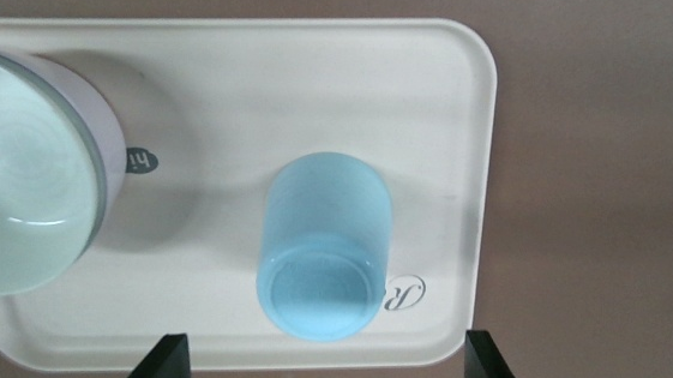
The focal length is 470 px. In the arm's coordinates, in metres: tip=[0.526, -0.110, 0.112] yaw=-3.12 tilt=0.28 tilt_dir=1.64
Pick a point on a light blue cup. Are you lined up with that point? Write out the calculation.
Light blue cup: pixel (326, 232)
Going straight down, the gripper lands at: (333, 281)
Offset right in the image ≈ -0.003 m
Offset up in the image ≈ 0.018 m
Image right, in the arm's axes = (cos(yaw), sin(yaw)) = (cos(-3.12), sin(-3.12)) = (-1.000, -0.022)
Image up, in the arm's axes = (-sin(yaw), cos(yaw)) = (0.022, -1.000)
Move = offset right × image right + offset up × image up = -0.003 × (-1.000, -0.022) + 0.018 × (0.022, -1.000) = (0.003, -0.018) m
Goal = tip + move = (0.526, -0.110) + (0.003, -0.018) = (0.529, -0.128) m
Distance to move = √(0.003² + (-0.018)²) = 0.018 m
Lined up (within 0.02 m)? 0.018 < 0.02, so yes
